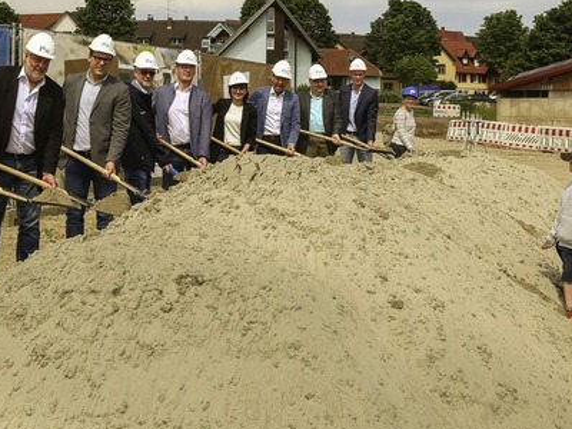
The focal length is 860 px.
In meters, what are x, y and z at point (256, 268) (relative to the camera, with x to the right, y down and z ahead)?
(-0.15, 0.28, 4.46)

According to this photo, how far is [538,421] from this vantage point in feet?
14.0

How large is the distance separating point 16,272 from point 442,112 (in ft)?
139

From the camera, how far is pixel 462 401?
164 inches

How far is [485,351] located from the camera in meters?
4.56

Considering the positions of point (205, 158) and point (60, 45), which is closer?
point (205, 158)

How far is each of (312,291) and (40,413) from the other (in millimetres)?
1419

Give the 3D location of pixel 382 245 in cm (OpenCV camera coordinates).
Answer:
(58, 18, 510)

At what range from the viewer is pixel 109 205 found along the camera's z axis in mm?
6346

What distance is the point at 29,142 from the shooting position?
20.2 feet

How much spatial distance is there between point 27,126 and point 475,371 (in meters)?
3.58

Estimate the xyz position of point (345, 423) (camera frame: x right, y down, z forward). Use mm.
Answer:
(260, 919, 3765)

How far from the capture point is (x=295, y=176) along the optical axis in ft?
18.8

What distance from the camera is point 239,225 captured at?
493 centimetres

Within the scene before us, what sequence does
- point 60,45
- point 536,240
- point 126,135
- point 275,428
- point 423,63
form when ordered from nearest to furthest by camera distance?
point 275,428 < point 126,135 < point 536,240 < point 60,45 < point 423,63

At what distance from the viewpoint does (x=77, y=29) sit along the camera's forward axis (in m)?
76.8

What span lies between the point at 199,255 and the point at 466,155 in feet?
24.9

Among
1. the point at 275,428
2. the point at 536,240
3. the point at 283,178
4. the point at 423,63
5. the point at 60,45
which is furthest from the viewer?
the point at 423,63

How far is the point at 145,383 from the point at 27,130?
289 cm

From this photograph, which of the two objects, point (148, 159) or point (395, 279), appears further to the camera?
point (148, 159)

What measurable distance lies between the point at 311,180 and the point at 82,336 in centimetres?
207

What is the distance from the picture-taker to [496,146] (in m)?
29.4

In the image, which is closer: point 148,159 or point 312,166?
point 312,166
